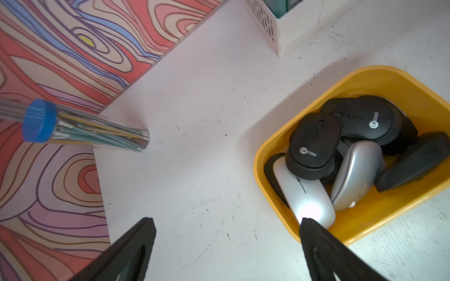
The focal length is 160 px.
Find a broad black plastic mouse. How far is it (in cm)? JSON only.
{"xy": [311, 150], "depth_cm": 22.0}
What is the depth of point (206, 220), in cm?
33.8
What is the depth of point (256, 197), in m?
0.31
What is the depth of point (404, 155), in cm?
20.7
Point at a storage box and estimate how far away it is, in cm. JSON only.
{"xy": [386, 82], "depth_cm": 23.5}
